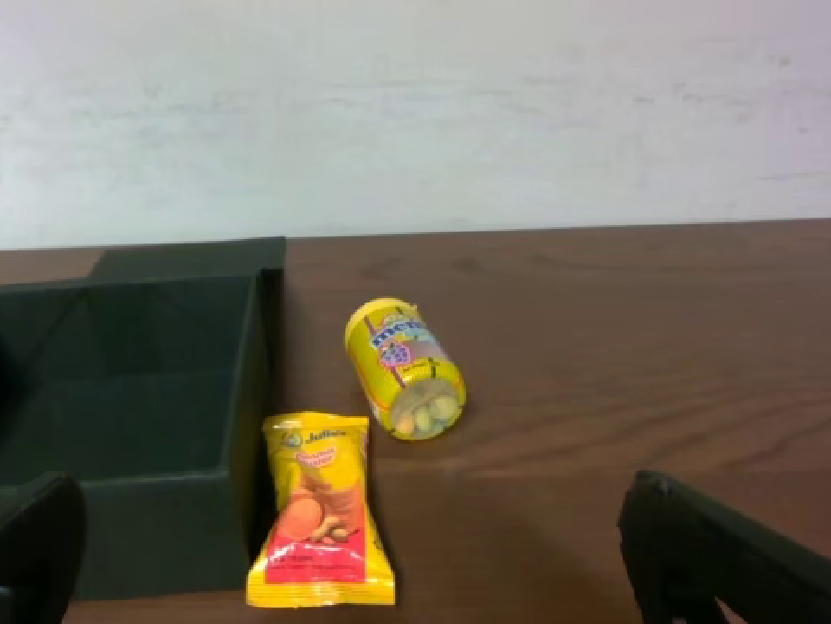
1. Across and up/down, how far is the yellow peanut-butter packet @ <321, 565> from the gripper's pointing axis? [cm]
1.1 cm left, 13.6 cm down.
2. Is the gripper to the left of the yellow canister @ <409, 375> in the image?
Yes.
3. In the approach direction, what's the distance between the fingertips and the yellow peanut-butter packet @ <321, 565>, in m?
About 0.108 m.
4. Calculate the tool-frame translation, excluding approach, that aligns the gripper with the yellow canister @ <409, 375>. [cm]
3.5 cm right, 9.2 cm down.
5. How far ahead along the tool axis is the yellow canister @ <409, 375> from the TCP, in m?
About 0.198 m.
